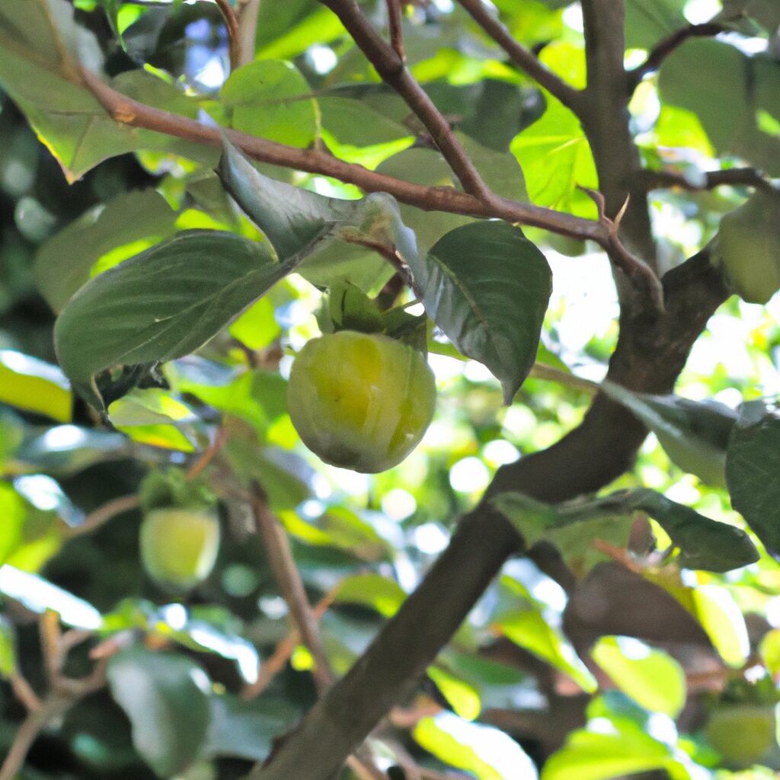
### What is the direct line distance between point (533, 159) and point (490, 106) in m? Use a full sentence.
Point (490, 106) lies at a distance from point (533, 159) of about 0.038 m.

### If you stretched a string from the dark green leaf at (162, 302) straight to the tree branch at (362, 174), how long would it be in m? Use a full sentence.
From the dark green leaf at (162, 302) to the tree branch at (362, 174) it is 0.092 m.

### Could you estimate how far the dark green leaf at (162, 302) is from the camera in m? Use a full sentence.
Seen from the camera, the dark green leaf at (162, 302) lies at a depth of 0.495 m.

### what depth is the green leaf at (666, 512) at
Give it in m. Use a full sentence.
The photo places the green leaf at (666, 512) at a depth of 0.547 m.

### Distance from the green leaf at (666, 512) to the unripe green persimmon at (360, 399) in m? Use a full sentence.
The estimated distance from the green leaf at (666, 512) to the unripe green persimmon at (360, 399) is 0.133 m.

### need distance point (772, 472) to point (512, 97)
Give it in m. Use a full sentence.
A string stretched from point (772, 472) to point (512, 97) would measure 0.281 m.

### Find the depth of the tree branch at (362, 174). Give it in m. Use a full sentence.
From where the picture was taken, the tree branch at (362, 174) is about 0.518 m away.

